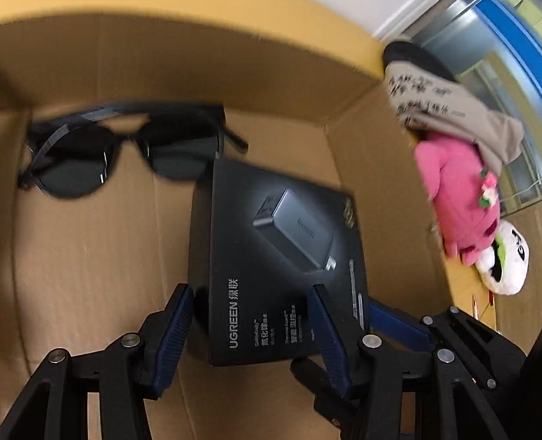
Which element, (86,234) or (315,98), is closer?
(86,234)

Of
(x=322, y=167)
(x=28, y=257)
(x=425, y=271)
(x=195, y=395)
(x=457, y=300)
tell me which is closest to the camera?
(x=28, y=257)

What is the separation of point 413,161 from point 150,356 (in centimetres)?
21.0

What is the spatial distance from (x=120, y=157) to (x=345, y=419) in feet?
0.631

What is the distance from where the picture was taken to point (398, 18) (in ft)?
1.810

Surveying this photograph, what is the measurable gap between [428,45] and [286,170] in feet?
2.669

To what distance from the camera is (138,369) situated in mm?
61

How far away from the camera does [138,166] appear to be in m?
0.148

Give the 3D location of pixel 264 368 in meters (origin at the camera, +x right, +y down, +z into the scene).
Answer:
(-0.003, 0.097, 0.152)

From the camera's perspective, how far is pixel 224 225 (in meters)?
0.116

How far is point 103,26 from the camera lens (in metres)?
0.082

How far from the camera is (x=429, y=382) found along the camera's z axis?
60 mm

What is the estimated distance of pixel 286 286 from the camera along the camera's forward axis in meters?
0.120

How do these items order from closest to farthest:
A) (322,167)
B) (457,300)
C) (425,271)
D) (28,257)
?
(28,257), (425,271), (322,167), (457,300)

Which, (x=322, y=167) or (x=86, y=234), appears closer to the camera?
(x=86, y=234)

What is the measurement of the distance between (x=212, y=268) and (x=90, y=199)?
89mm

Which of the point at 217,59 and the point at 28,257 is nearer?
the point at 28,257

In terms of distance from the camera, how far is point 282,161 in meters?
0.212

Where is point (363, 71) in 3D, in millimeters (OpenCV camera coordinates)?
(77, -119, 178)

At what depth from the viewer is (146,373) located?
0.060 metres

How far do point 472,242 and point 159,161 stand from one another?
41.6 centimetres

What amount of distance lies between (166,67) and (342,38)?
477 mm

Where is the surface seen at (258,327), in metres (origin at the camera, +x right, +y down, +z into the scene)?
(-0.005, 0.046, 0.106)
